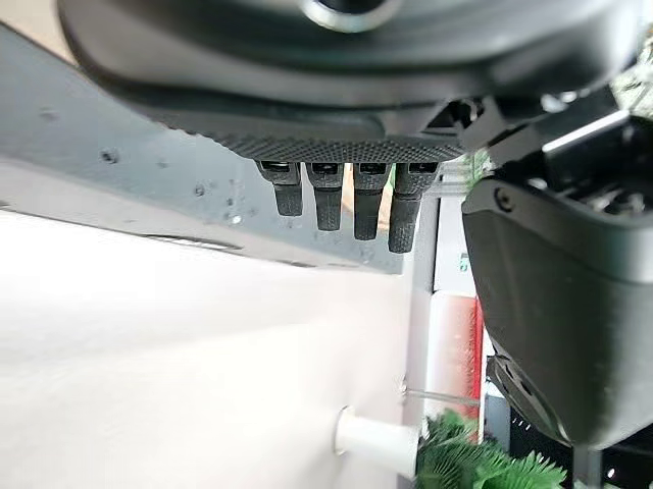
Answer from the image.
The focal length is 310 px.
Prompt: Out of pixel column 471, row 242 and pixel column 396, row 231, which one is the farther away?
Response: Looks like pixel column 396, row 231.

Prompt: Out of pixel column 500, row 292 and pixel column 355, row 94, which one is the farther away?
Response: Looks like pixel column 500, row 292.

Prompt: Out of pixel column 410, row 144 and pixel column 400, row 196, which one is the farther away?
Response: Looks like pixel column 400, row 196.

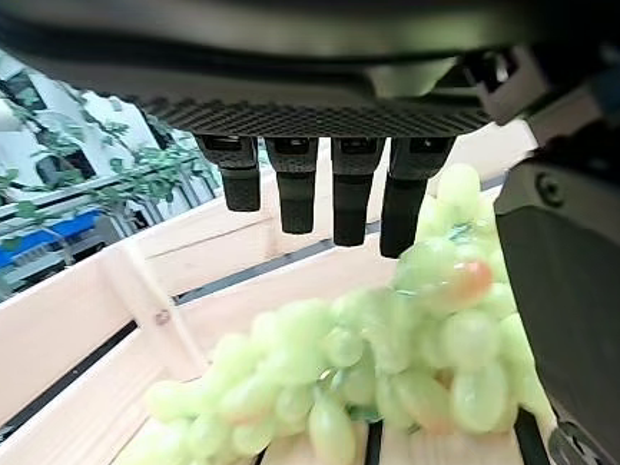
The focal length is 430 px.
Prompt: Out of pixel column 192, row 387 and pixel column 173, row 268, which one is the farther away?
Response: Looks like pixel column 173, row 268.

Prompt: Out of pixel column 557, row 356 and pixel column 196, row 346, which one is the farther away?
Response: Looks like pixel column 196, row 346.

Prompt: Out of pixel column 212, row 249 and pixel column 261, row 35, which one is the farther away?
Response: Looks like pixel column 212, row 249.

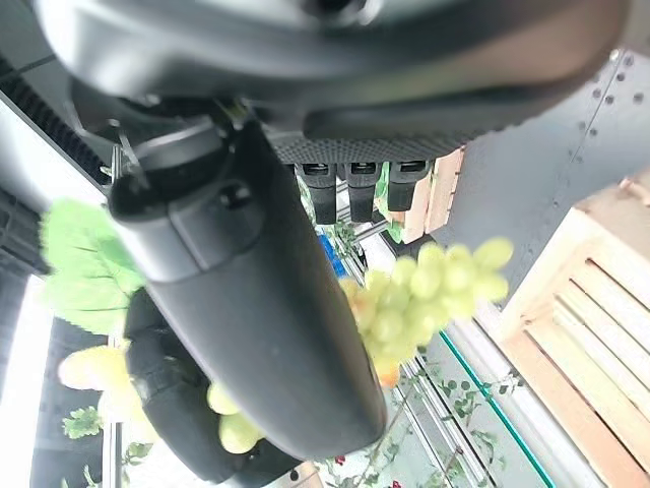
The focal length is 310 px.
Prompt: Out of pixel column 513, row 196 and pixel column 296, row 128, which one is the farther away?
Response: Looks like pixel column 513, row 196.

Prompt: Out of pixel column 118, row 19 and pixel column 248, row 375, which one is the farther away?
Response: Looks like pixel column 248, row 375.

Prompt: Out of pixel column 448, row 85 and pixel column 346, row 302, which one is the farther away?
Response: Looks like pixel column 346, row 302.

